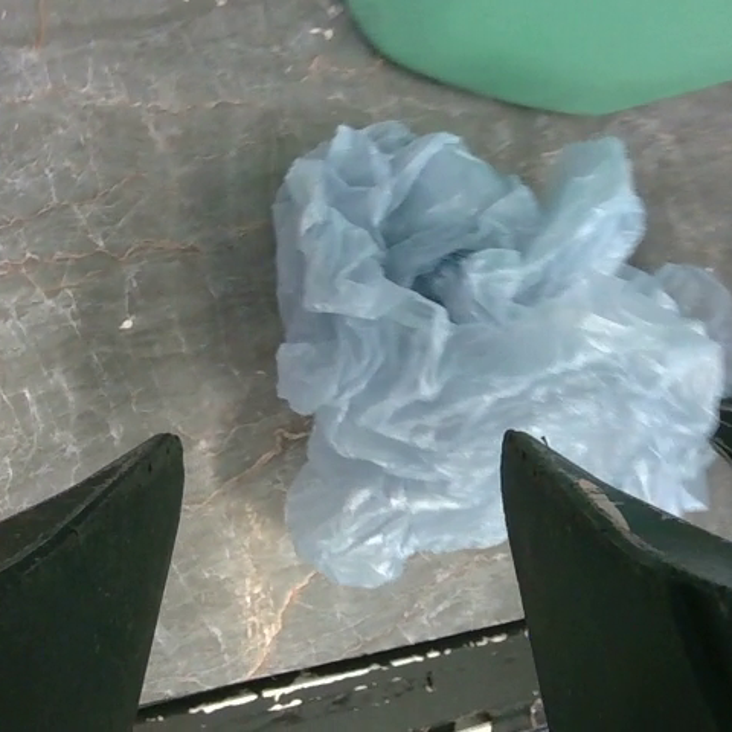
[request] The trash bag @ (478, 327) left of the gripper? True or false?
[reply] False
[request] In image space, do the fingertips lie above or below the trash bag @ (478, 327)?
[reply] Below
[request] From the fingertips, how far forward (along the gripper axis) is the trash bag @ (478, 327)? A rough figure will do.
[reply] 7 cm
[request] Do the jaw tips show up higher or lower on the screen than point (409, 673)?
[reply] Higher
